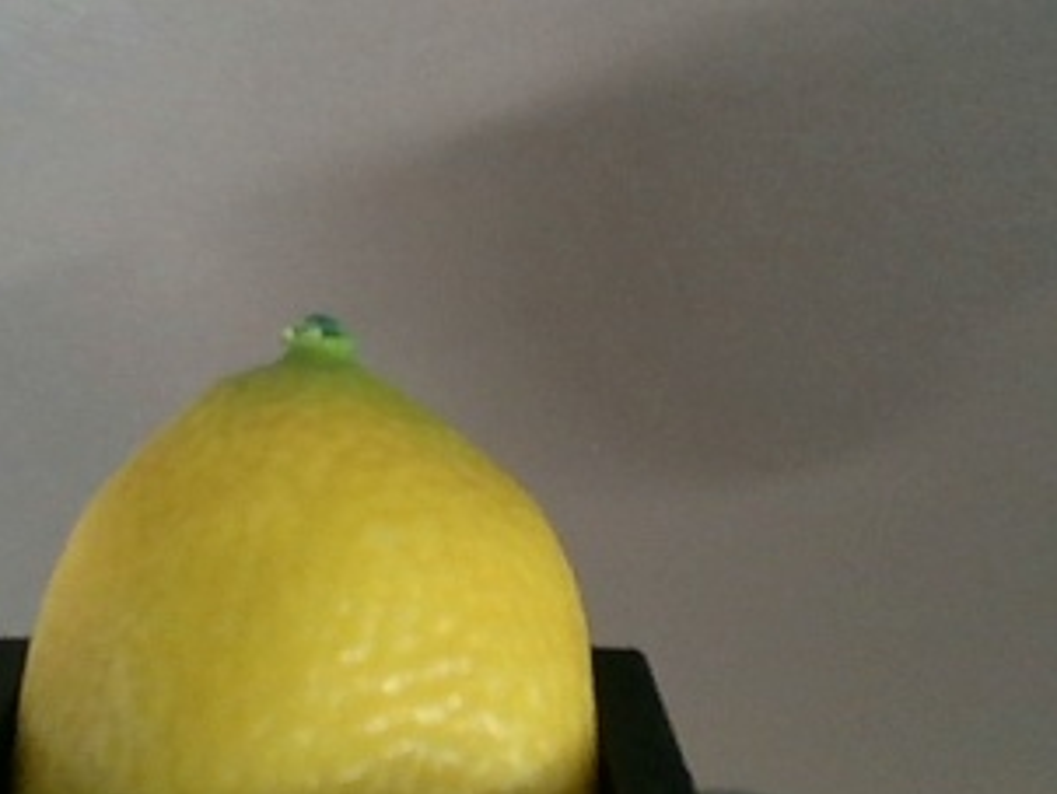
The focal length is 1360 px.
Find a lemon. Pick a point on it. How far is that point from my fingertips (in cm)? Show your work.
Where the fingertips would meet: at (314, 748), depth: about 16.4 cm
Lemon: at (306, 725), depth: about 11.6 cm
Forward = object depth - fingertip depth = 11.6 - 16.4 = -4.8 cm
Right of the fingertips: about 0.2 cm
Down from the fingertips: about -2.0 cm
Distance = sqrt(forward^2 + right^2 + down^2) = sqrt((-4.8)^2 + 0.2^2 + (-2.0)^2) = 5.2 cm
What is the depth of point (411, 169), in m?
0.25
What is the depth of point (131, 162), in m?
0.25
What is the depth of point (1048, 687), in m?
0.28
